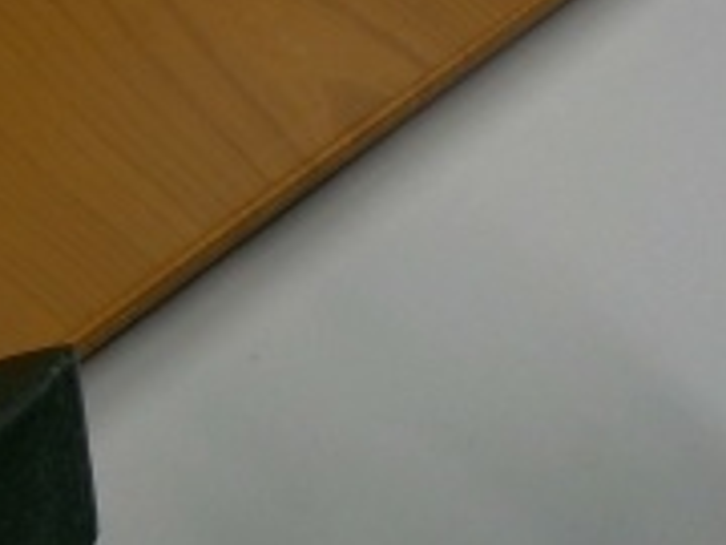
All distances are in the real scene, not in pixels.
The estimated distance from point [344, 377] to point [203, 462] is 32 millimeters.
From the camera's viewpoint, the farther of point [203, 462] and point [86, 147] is point [86, 147].
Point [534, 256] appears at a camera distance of 193 millimeters.
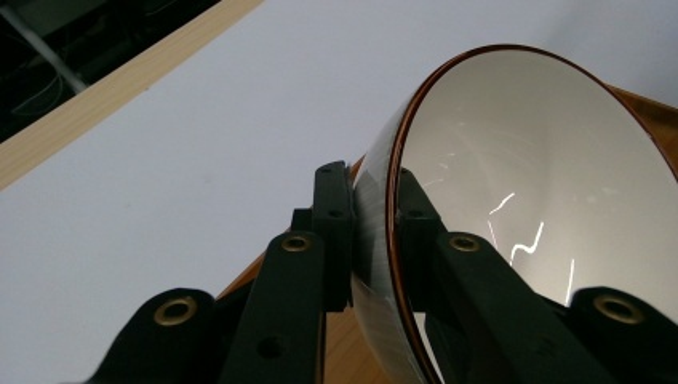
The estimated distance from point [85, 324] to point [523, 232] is 259 millimeters.
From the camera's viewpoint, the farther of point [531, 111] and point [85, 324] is point [85, 324].
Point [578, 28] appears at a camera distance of 293 millimeters.
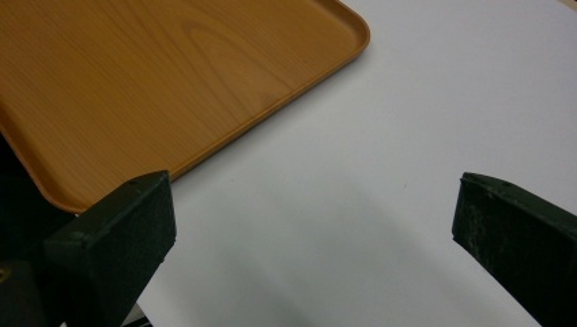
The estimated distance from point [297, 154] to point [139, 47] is 148 millimeters.
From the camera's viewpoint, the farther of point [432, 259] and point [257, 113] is point [257, 113].
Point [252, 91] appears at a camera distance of 218 millimeters.
